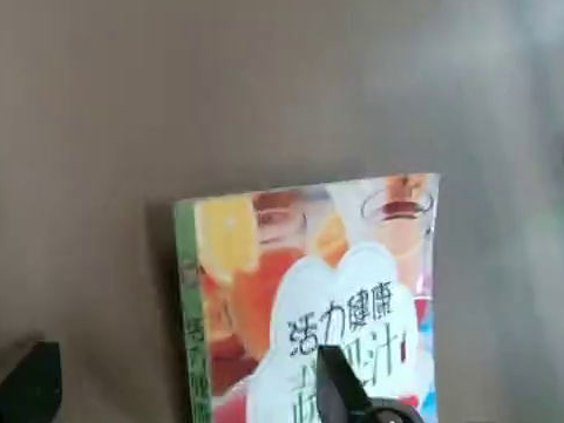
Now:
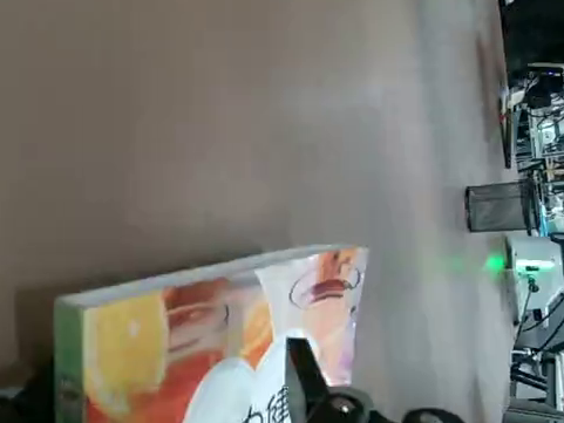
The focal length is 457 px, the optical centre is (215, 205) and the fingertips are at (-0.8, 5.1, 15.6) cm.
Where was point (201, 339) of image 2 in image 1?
[284, 237]
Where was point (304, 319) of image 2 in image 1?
[377, 234]
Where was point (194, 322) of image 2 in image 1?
[277, 223]
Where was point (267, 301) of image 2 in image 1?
[340, 214]
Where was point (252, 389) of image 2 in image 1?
[333, 286]
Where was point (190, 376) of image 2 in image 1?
[278, 265]
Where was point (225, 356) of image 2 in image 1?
[306, 255]
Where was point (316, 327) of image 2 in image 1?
[390, 243]
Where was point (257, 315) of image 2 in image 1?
[331, 225]
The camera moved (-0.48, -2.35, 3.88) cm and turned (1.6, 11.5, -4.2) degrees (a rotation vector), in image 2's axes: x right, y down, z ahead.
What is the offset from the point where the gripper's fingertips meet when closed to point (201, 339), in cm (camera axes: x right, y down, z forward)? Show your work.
Match in image 1: (284, 237)
Lens distortion: small
Without the rotation = (284, 237) rotated by (-1.6, -11.5, 4.2) degrees = (189, 251)
Shift in y = 251 - 339 = -88 px
Pixels from centre = 251 - 205 = 46 px
Depth = (focal length * move down - pixels from centre * move ahead) / shift = (457 * (-2.35) - 46 * 3.88) / (-88) = (-1073.95 - 178.48) / (-88) = -1252.43 / (-88) = 14.2 cm
Right of the camera = (x - centre x) * depth / focal length = (201 - 215) * 14.2 / 457 = -0.4 cm
Down from the camera = (y - centre y) * depth / focal length = (339 - 205) * 14.2 / 457 = 4.2 cm
From the fingertips = (right, down, depth) - fingertips = (-0.4, 4.2, 14.2) - (-0.8, 5.1, 15.6) = (0.4, -0.9, -1.4) cm
If I closed now, would that point be between the fingertips? maybe
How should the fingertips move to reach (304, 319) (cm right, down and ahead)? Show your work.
Match in image 1: (377, 234)
Lens distortion: small
Without the rotation = (377, 234) rotated by (-1.6, -11.5, 4.2) degrees = (277, 253)
Shift in y = 253 - 319 = -66 px
Pixels from centre = 253 - 205 = 48 px
Depth = (focal length * move down - pixels from centre * move ahead) / shift = (457 * (-2.35) - 48 * 3.88) / (-66) = (-1073.95 - 186.24) / (-66) = -1260.19 / (-66) = 19.1 cm
Right of the camera = (x - centre x) * depth / focal length = (304 - 215) * 19.1 / 457 = 3.7 cm
Down from the camera = (y - centre y) * depth / focal length = (319 - 205) * 19.1 / 457 = 4.8 cm
From the fingertips = (right, down, depth) - fingertips = (3.7, 4.8, 19.1) - (-0.8, 5.1, 15.6) = (4.5, -0.3, 3.5) cm
If I closed now, would that point be between the fingertips? no
